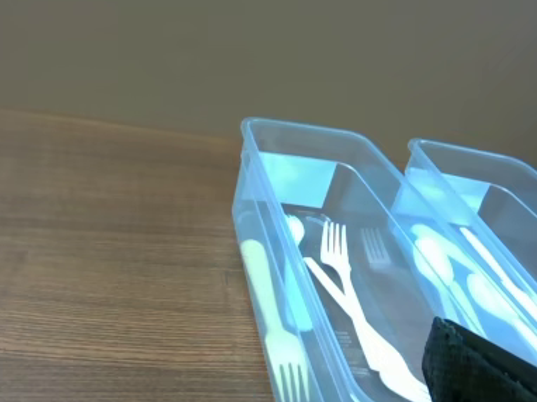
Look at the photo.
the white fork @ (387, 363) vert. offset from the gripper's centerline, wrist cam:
20 cm down.
